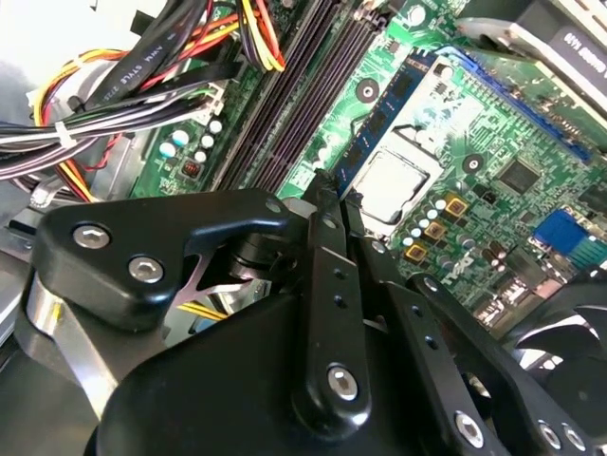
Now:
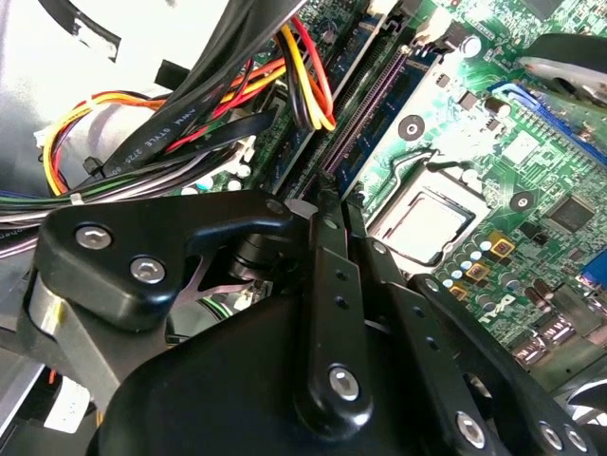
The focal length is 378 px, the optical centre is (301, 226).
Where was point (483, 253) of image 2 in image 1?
[439, 212]
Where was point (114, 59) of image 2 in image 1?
[95, 8]
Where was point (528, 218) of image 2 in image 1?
[480, 179]
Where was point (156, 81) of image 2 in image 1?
[132, 29]
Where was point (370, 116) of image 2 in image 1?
[328, 78]
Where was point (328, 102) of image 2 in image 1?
[275, 43]
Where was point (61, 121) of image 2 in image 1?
[51, 79]
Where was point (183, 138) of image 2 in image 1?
[154, 77]
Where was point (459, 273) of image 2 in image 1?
[418, 231]
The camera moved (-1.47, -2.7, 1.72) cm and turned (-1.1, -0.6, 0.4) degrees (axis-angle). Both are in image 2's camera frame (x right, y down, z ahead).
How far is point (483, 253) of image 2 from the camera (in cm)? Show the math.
Same point in image 1: (439, 212)
Lens distortion: small
With the camera's turn undone = (439, 212) rotated by (1.1, 0.6, -0.4) degrees = (444, 204)
Parallax in y = 204 - 253 = -49 px
Pixels from centre = 204 - 226 = -22 px
Depth = (focal length * move down - pixels from centre * move ahead) / parallax = (378 * (-2.7) - (-22) * 1.72) / (-49) = (-1020.6 - (-37.84)) / (-49) = -982.76 / (-49) = 20.1 cm
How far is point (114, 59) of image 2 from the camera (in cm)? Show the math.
Same point in image 1: (95, 8)
Lens distortion: small
With the camera's turn undone = (95, 8) rotated by (1.1, 0.6, -0.4) degrees = (96, 1)
Parallax in y = 1 - 59 = -58 px
Pixels from centre = 1 - 226 = -225 px
Depth = (focal length * move down - pixels from centre * move ahead) / parallax = (378 * (-2.7) - (-225) * 1.72) / (-58) = (-1020.6 - (-387)) / (-58) = -633.6 / (-58) = 10.9 cm
